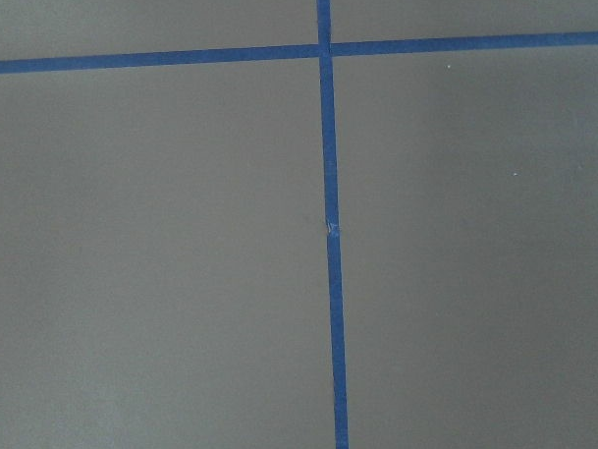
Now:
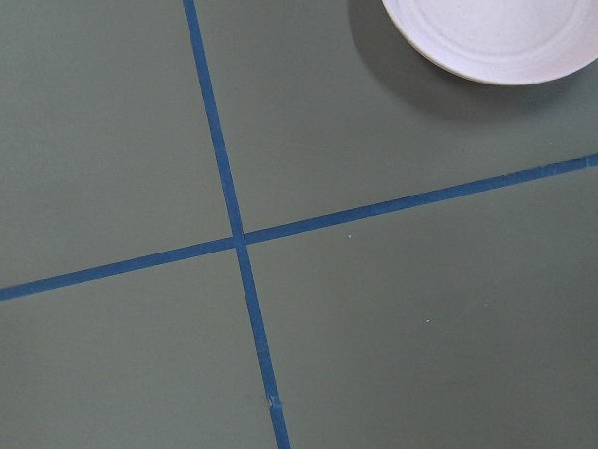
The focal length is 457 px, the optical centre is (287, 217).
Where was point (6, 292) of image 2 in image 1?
[58, 62]
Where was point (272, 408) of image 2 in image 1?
[330, 235]
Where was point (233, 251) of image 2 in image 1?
[316, 60]
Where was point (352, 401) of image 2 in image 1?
[414, 244]
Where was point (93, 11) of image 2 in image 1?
out of view
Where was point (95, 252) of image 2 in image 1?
[163, 34]
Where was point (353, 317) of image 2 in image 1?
[433, 156]
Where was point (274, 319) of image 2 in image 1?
[348, 144]
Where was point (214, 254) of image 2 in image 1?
[294, 61]
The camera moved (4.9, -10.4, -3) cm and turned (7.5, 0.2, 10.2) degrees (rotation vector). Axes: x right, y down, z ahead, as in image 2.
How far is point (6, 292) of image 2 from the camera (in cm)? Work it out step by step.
Match in image 1: (58, 62)
Lens distortion: small
Without the rotation = (58, 62) rotated by (-7.5, -0.2, -10.2) degrees = (45, 167)
Parallax in y = 167 - 292 = -125 px
Pixels from centre = 167 - 217 = -50 px
Depth = (focal length * move down - pixels from centre * move ahead) / parallax = (457 * (-10.4) - (-50) * (-3)) / (-125) = (-4752.8 - 150) / (-125) = -4902.8 / (-125) = 39.2 cm
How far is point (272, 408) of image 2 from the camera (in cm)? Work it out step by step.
Match in image 1: (330, 235)
Lens distortion: small
Without the rotation = (330, 235) rotated by (-7.5, -0.2, -10.2) degrees = (337, 287)
Parallax in y = 287 - 408 = -121 px
Pixels from centre = 287 - 217 = 70 px
Depth = (focal length * move down - pixels from centre * move ahead) / parallax = (457 * (-10.4) - 70 * (-3)) / (-121) = (-4752.8 - (-210)) / (-121) = -4542.8 / (-121) = 37.5 cm
